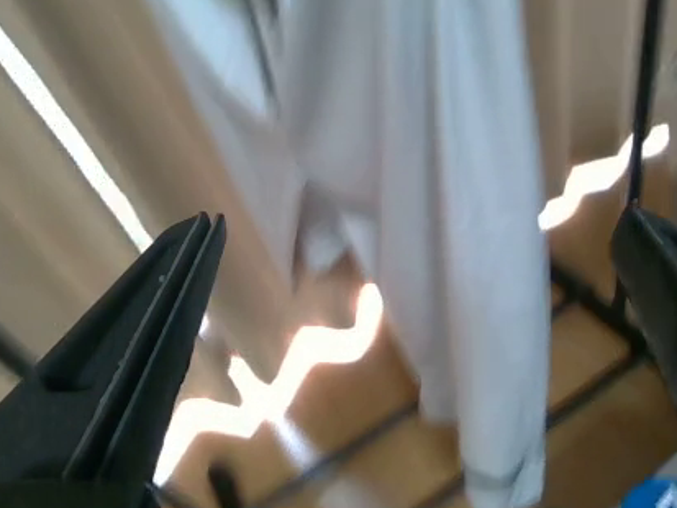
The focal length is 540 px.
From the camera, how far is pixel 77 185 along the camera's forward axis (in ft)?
2.179

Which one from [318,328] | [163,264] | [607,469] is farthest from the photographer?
[318,328]

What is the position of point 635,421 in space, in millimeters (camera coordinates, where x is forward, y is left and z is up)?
(829, -481, -273)

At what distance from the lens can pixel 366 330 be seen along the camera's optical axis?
1.057 meters

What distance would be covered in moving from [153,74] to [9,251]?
294mm

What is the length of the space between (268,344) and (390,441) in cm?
27.2

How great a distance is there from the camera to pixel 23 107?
59.4 cm

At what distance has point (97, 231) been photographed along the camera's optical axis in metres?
0.711

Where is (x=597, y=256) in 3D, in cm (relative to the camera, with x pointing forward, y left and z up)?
(104.0, -52.4, -0.5)

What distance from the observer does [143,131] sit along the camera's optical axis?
0.665 m

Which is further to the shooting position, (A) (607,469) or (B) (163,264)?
(A) (607,469)

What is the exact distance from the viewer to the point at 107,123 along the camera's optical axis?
0.641 metres

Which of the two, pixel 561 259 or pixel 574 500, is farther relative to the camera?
pixel 561 259

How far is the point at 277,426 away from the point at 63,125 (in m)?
0.632

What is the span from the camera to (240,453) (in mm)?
986

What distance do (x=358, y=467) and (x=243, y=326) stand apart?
0.307 metres

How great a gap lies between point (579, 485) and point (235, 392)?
59.6 cm

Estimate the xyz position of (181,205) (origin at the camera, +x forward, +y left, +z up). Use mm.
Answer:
(738, 210, 66)

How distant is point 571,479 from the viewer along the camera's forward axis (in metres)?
0.797

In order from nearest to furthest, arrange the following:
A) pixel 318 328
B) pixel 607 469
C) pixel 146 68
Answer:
pixel 146 68, pixel 607 469, pixel 318 328

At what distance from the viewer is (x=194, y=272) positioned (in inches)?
6.52

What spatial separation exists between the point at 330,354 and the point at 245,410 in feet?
0.616

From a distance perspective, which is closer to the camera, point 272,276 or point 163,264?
point 163,264
